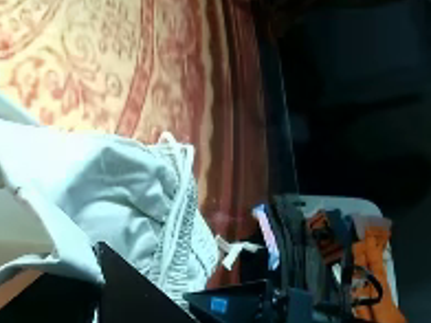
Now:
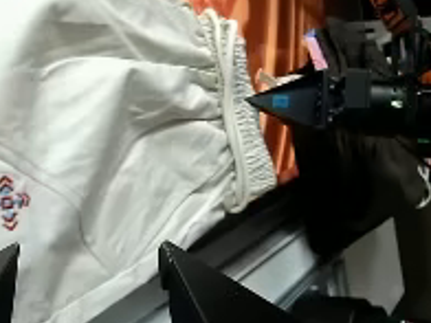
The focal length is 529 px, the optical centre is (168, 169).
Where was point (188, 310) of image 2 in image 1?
on the gripper
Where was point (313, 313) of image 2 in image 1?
out of view
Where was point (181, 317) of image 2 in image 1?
on the gripper
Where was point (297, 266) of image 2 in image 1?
out of view
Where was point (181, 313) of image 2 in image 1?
on the gripper
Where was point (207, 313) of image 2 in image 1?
on the gripper
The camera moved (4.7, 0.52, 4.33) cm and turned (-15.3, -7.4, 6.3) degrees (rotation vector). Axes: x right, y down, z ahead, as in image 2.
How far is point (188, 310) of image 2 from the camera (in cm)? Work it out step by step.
Same point in image 1: it moves with the camera, so can't triangulate
Depth ≈ 13.3 cm
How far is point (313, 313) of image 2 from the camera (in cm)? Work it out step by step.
Same point in image 1: out of view, so can't triangulate
Depth ≈ 60.2 cm
